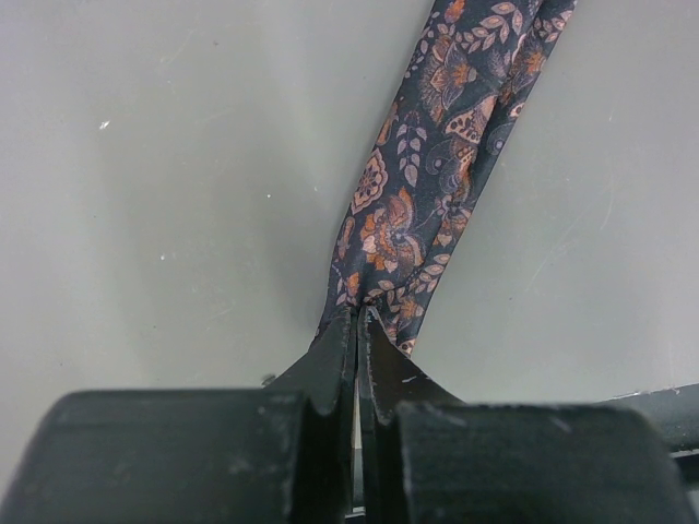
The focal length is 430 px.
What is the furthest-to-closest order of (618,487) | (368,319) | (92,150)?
(92,150), (368,319), (618,487)

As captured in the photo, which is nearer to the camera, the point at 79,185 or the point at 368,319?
the point at 368,319

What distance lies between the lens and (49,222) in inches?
6.25

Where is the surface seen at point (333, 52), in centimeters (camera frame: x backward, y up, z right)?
(-14.3, 7.0, -0.5)

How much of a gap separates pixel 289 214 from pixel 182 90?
2.20 inches

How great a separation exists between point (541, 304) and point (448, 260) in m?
0.038

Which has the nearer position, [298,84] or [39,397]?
[298,84]

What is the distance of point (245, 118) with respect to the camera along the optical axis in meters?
0.148

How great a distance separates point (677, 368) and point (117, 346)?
208mm

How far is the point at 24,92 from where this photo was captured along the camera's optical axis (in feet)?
0.496

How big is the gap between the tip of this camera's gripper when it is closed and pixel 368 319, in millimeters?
18

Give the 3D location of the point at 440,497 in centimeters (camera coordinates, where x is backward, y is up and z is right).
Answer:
(-3.1, -1.7, 0.7)

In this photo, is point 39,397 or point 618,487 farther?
point 39,397

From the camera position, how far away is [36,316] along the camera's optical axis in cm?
16.5

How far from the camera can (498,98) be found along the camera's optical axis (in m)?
0.138

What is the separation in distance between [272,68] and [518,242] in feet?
0.337

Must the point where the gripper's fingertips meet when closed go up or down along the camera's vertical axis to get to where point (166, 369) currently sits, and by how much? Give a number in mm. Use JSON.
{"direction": "down", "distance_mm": 22}

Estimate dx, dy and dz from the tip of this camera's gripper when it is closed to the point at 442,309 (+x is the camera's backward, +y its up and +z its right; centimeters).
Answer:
(-0.6, 0.3, 3.2)

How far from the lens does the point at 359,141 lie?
0.147m

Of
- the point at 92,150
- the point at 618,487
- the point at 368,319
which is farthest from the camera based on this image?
the point at 92,150

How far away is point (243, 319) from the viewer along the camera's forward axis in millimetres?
160

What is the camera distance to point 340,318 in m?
0.133

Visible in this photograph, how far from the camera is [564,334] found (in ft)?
0.503

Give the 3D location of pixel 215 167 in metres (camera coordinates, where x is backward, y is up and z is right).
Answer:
(-0.152, 0.034, -0.047)

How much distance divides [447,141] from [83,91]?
12.6 cm

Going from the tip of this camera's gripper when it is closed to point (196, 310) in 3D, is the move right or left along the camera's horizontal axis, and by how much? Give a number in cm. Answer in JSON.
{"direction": "left", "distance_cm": 5.8}

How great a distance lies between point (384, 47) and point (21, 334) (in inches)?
6.79
